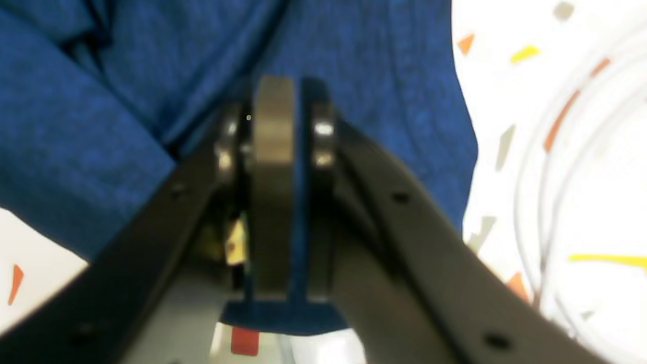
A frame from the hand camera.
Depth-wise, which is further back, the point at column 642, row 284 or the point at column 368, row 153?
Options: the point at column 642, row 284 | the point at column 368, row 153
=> the point at column 642, row 284
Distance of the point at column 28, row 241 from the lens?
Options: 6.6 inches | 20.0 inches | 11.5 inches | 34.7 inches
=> 6.6 inches
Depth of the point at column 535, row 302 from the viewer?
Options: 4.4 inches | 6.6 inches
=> 6.6 inches
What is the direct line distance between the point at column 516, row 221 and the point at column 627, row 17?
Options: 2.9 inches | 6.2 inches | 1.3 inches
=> 2.9 inches
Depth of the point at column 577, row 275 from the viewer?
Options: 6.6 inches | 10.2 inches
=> 6.6 inches
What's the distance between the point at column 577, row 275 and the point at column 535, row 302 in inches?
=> 0.6 inches.
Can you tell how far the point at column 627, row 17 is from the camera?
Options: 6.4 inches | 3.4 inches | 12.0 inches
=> 6.4 inches
